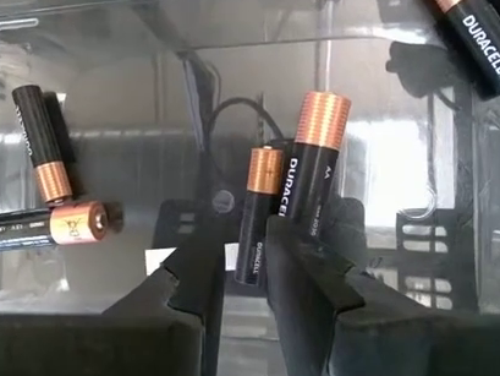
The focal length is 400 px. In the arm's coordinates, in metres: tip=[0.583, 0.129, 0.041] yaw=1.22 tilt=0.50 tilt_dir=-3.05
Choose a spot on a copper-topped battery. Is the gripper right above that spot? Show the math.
Copper-topped battery: at (325, 107)
Where the gripper would land: (255, 223)
Error right in the picture: about 0.025 m
Error up in the picture: about 0.039 m
Picture right, in the arm's axes = (cos(yaw), sin(yaw)) = (cos(1.22), sin(1.22)) = (0.344, 0.939)
Picture up, in the arm's axes = (-sin(yaw), cos(yaw)) = (-0.939, 0.344)
Move = error right * picture right + error up * picture up = 0.025 * (0.344, 0.939) + 0.039 * (-0.939, 0.344) = (-0.028, 0.037) m
New position = tip + move = (0.583, 0.129) + (-0.028, 0.037) = (0.555, 0.166) m
Distance to move = sqrt((-0.028)^2 + 0.037^2) = 0.046 m
Lined up (within 0.02 m)? 0.046 >= 0.02, so no
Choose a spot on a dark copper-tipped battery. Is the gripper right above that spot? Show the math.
Dark copper-tipped battery: at (70, 224)
Where the gripper would land: (255, 223)
Error right in the picture: about -0.065 m
Error up in the picture: about 0.001 m
Picture right, in the arm's axes = (cos(yaw), sin(yaw)) = (cos(1.22), sin(1.22)) = (0.344, 0.939)
Picture up, in the arm's axes = (-sin(yaw), cos(yaw)) = (-0.939, 0.344)
Move = error right * picture right + error up * picture up = -0.065 * (0.344, 0.939) + 0.001 * (-0.939, 0.344) = (-0.023, -0.061) m
New position = tip + move = (0.583, 0.129) + (-0.023, -0.061) = (0.560, 0.068) m
Distance to move = sqrt((-0.023)^2 + (-0.061)^2) = 0.065 m
Lined up (within 0.02 m)? 0.065 >= 0.02, so no
